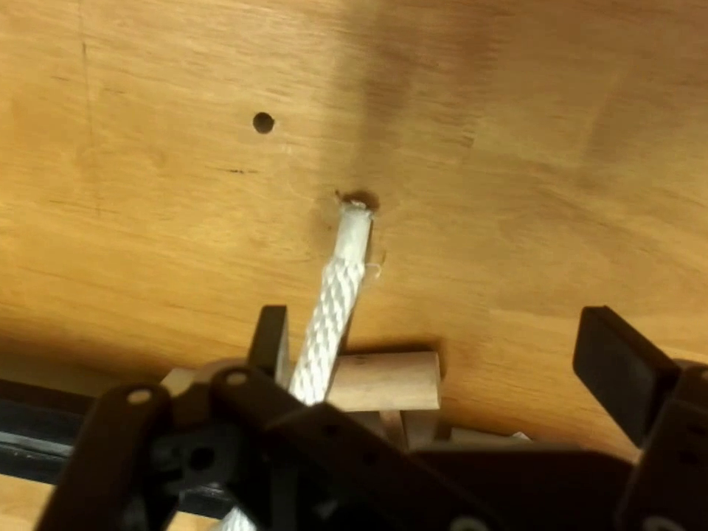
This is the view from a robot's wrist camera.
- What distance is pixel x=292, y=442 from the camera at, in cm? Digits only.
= 8.8
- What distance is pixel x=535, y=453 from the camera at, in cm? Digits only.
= 9.6
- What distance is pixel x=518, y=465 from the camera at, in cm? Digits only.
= 9.3
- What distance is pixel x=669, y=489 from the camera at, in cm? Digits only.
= 7.7
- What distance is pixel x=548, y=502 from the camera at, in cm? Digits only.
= 8.4
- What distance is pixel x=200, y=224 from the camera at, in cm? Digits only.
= 26.4
